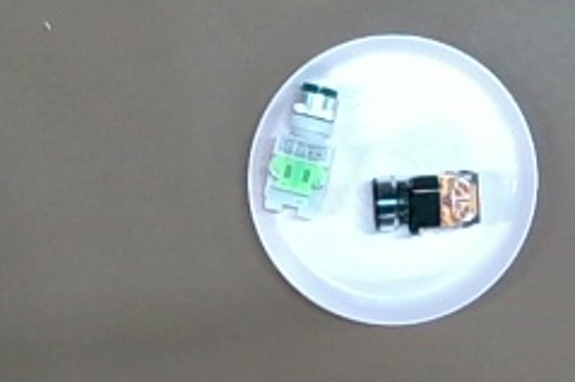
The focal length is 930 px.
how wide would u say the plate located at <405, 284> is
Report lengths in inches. 7.3 inches
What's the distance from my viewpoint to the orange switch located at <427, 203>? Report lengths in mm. 592 millimeters
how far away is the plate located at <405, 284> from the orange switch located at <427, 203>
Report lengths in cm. 6.0 centimeters
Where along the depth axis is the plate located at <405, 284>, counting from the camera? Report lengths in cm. 61.9 centimeters
